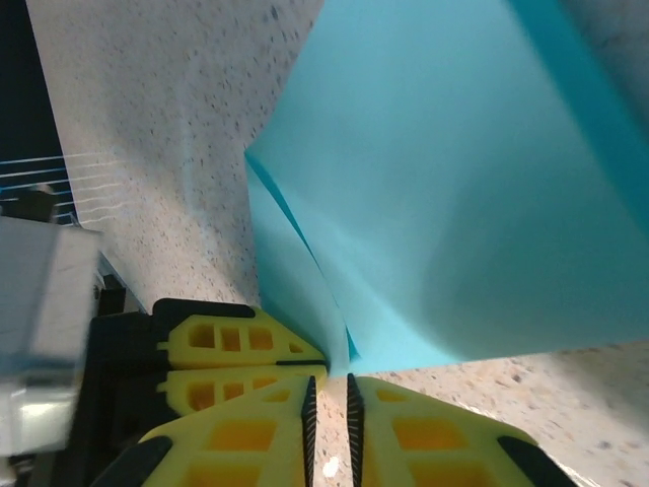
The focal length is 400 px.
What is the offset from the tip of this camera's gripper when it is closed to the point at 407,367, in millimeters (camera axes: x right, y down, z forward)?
(25, 4, 34)

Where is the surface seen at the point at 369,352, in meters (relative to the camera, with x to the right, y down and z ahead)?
(0.015, 0.037, 0.140)

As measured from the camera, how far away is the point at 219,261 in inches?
9.05

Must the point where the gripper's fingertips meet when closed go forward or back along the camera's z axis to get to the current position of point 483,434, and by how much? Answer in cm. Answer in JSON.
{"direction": "back", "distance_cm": 3.0}

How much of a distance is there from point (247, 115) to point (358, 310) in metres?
0.094

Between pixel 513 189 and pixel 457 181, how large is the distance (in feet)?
0.046

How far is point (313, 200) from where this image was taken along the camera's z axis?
14.0 cm

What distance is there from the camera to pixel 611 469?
9.0 cm

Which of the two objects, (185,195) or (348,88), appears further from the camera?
(185,195)

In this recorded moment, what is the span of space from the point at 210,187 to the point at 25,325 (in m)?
0.148

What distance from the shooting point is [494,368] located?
107 millimetres

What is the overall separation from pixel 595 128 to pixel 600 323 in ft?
0.130

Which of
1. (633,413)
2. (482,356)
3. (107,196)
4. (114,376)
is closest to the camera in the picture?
(633,413)

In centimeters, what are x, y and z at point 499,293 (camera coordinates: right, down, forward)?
(4.2, 1.1, 9.6)

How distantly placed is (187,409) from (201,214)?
5.12 inches

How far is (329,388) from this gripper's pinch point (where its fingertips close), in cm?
8.5

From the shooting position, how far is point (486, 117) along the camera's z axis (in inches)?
3.48

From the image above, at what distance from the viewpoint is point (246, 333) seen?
0.157 meters

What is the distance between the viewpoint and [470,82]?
89 mm

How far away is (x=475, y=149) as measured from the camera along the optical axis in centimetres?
9.2

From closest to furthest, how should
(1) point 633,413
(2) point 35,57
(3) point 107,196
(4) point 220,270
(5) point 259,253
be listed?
(1) point 633,413, (5) point 259,253, (4) point 220,270, (3) point 107,196, (2) point 35,57

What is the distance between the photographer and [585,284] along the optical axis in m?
0.082

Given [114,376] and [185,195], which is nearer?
[114,376]

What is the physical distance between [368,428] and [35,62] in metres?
0.687

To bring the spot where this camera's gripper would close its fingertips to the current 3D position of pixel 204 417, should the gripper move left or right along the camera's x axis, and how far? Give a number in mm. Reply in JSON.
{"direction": "left", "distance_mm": 23}

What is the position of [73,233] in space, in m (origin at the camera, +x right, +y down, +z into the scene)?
(-0.058, -0.003, 0.090)
